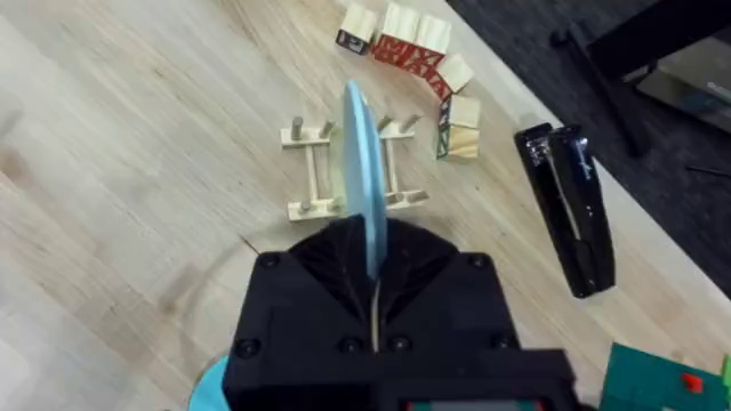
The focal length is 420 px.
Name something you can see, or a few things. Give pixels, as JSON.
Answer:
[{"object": "pale blue plate", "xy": [360, 171]}]

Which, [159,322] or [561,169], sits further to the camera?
[561,169]

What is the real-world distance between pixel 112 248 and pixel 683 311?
0.584 m

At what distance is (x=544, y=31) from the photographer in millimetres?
1460

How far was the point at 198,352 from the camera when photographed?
14.15 inches

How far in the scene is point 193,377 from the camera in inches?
14.06

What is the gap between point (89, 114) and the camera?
0.358m

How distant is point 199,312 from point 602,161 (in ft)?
4.856

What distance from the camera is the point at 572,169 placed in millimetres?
386

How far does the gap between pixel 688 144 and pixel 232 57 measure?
174.4cm

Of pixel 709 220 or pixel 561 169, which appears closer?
pixel 561 169

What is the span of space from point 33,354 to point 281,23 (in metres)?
0.353

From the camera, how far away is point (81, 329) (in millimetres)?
343

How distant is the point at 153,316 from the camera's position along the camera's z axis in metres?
0.355

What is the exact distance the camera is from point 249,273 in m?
0.374

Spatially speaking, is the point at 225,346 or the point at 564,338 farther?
the point at 564,338

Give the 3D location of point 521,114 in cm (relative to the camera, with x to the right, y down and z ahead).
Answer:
(16.0, -9.0, 44.4)

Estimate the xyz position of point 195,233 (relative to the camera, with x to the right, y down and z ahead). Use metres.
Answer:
(-0.153, 0.030, 0.367)
